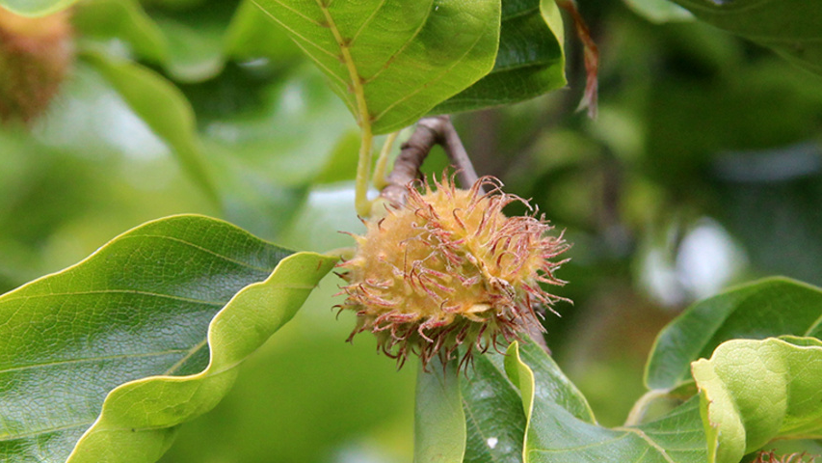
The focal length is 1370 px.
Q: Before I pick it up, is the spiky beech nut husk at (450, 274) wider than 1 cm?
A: Yep
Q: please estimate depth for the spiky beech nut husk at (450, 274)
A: 14.4 cm
